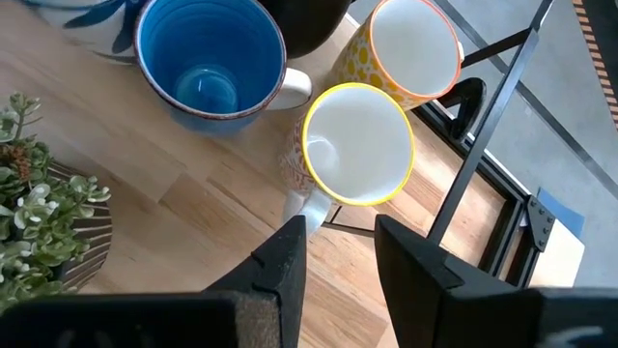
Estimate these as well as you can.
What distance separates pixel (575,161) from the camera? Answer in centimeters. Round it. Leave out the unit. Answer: 184
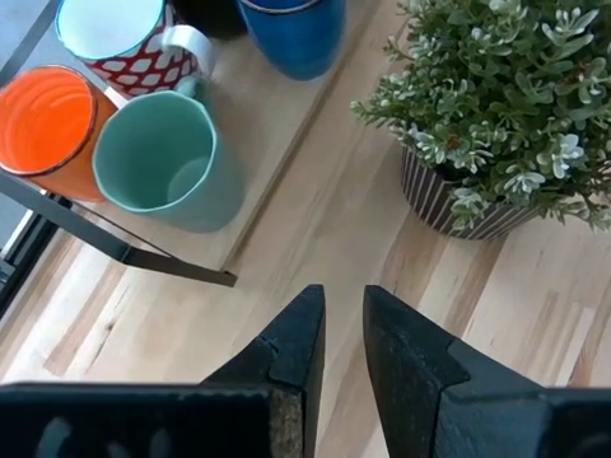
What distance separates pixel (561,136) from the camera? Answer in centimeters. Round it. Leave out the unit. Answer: 18
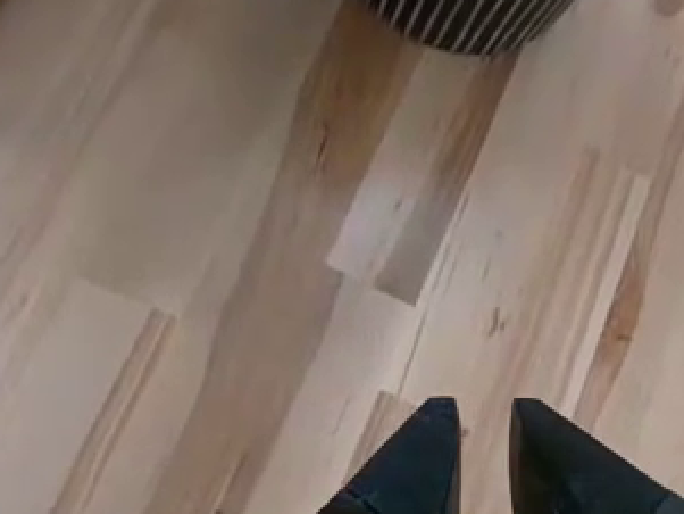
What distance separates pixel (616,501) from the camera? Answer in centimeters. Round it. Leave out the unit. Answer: 7
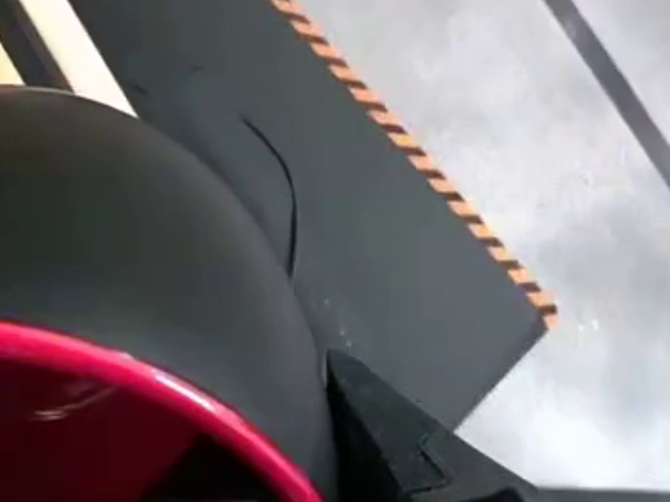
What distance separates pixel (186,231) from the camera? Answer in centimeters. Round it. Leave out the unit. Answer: 8
